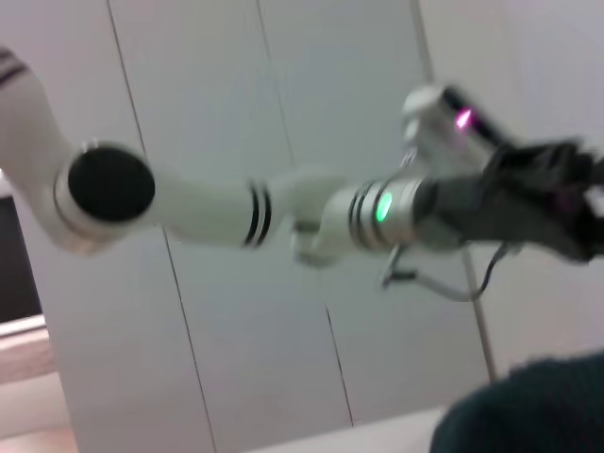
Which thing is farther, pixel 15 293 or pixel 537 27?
pixel 15 293

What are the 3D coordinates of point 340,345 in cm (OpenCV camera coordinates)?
(7.7, 28.6, 139.0)

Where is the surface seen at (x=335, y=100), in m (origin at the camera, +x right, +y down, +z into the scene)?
(0.063, -0.300, 1.339)

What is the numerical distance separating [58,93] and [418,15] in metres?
0.87

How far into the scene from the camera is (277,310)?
4.569ft

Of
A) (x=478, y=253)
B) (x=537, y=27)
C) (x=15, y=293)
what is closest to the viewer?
(x=537, y=27)

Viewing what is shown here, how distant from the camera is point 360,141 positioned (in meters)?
1.34

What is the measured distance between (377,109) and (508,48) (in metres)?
0.43

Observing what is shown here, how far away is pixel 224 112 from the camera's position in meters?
1.36

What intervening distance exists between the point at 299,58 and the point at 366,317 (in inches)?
25.03

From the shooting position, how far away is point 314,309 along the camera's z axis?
4.548 ft

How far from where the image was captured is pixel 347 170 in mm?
1348

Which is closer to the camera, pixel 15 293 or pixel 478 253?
pixel 478 253

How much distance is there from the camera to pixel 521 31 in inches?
35.00

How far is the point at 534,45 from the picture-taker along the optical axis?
2.823 feet

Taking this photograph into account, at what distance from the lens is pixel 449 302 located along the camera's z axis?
4.476ft

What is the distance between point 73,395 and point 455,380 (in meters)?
0.94

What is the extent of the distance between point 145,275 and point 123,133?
34.7 centimetres

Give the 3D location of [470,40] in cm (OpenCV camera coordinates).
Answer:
(30.2, -35.1, 107.3)

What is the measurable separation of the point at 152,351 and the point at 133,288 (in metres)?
0.16

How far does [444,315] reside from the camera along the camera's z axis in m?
1.36

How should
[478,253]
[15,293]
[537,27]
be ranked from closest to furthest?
1. [537,27]
2. [478,253]
3. [15,293]
